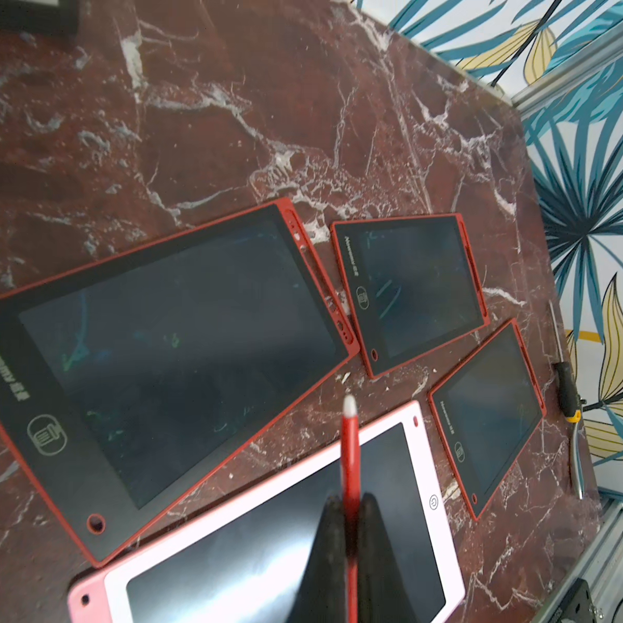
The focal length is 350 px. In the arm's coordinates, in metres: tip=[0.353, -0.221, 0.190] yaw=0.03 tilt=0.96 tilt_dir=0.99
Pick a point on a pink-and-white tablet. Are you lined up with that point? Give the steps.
Pink-and-white tablet: pixel (221, 572)
Spot straight below the gripper: (182, 454)
Error right in the picture: about 0.031 m
Error up in the picture: about -0.068 m
Picture right, in the arm's axes = (cos(yaw), sin(yaw)) = (cos(0.03), sin(0.03)) = (1.000, 0.030)
Picture up, in the arm's axes = (-sin(yaw), cos(yaw)) = (-0.030, 1.000)
Move = error right * picture right + error up * picture up = 0.031 * (1.000, 0.030) + (-0.068) * (-0.030, 1.000) = (0.033, -0.067) m
Goal = tip + move = (0.353, -0.221) + (0.033, -0.067) = (0.386, -0.288) m
Distance to move = sqrt(0.033^2 + (-0.067)^2) = 0.075 m
Lined up (within 0.02 m)? 0.075 >= 0.02, so no
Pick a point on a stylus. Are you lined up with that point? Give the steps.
Stylus: pixel (356, 455)
Spot straight below the gripper: (182, 454)
Error right in the picture: about -0.011 m, after correcting for the viewing angle (in raw pixels, the point is right of the landing spot)
Error up in the picture: about 0.014 m
Picture right, in the arm's axes = (cos(yaw), sin(yaw)) = (cos(0.03), sin(0.03)) = (1.000, 0.030)
Picture up, in the arm's axes = (-sin(yaw), cos(yaw)) = (-0.030, 1.000)
Move = error right * picture right + error up * picture up = -0.011 * (1.000, 0.030) + 0.014 * (-0.030, 1.000) = (-0.011, 0.014) m
Goal = tip + move = (0.353, -0.221) + (-0.011, 0.014) = (0.342, -0.207) m
Distance to move = sqrt((-0.011)^2 + 0.014^2) = 0.018 m
Lined up (within 0.02 m)? 0.018 < 0.02, so yes
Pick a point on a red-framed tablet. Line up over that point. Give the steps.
Red-framed tablet: pixel (131, 366)
Spot straight below the gripper: (182, 454)
Error right in the picture: about -0.035 m
Error up in the picture: about 0.049 m
Picture right, in the arm's axes = (cos(yaw), sin(yaw)) = (cos(0.03), sin(0.03)) = (1.000, 0.030)
Picture up, in the arm's axes = (-sin(yaw), cos(yaw)) = (-0.030, 1.000)
Move = error right * picture right + error up * picture up = -0.035 * (1.000, 0.030) + 0.049 * (-0.030, 1.000) = (-0.036, 0.048) m
Goal = tip + move = (0.353, -0.221) + (-0.036, 0.048) = (0.317, -0.173) m
Distance to move = sqrt((-0.036)^2 + 0.048^2) = 0.060 m
Lined up before moving (within 0.02 m)? 0.060 >= 0.02, so no
